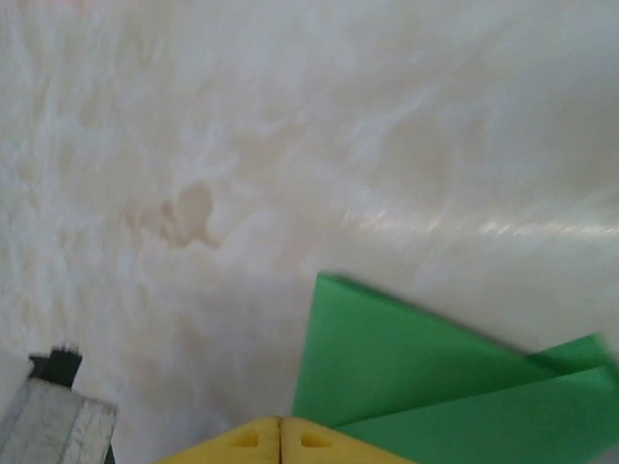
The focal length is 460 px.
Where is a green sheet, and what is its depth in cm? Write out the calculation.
Pixel: (392, 376)
Edge pixels: (301, 370), (612, 443)
Apparent span = √((612 − 301)² + (443 − 370)²) = 319 px
Real span ≈ 8.6 cm
Depth = focal length × real span ÷ apparent span = 460 × 8.6 ÷ 319 = 12.4 cm
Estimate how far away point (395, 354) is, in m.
0.127
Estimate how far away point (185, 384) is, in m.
0.212
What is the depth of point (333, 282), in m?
0.141
